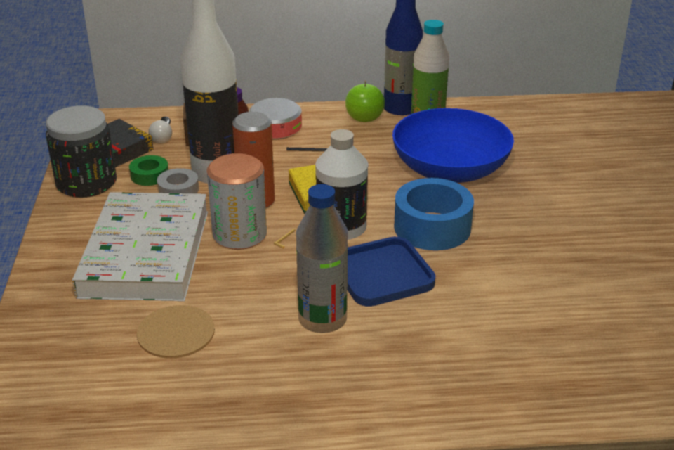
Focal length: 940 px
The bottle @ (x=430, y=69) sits 1.47 m from the camera.
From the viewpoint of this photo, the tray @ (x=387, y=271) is 1.22 m away.
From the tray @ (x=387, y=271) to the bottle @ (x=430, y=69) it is 0.40 m.
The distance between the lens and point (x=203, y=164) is 1.38 m.
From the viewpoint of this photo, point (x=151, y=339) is 1.11 m away.
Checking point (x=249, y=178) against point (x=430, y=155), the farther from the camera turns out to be point (x=430, y=155).
